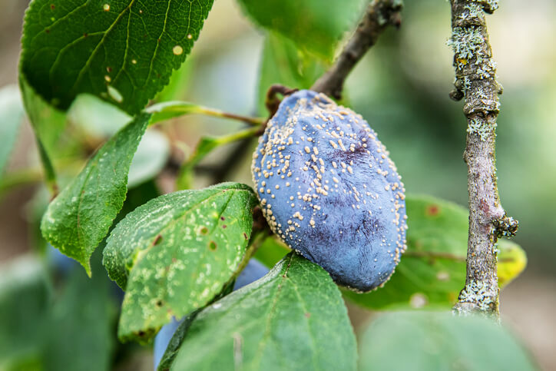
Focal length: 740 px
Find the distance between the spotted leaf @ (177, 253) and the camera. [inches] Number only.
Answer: 5.8
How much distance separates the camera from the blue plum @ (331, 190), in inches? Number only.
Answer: 6.3
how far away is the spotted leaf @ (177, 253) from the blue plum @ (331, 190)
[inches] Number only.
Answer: 1.4
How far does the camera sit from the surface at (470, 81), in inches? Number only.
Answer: 6.4
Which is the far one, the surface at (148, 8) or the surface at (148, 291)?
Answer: surface at (148, 8)
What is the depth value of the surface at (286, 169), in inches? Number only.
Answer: 6.4
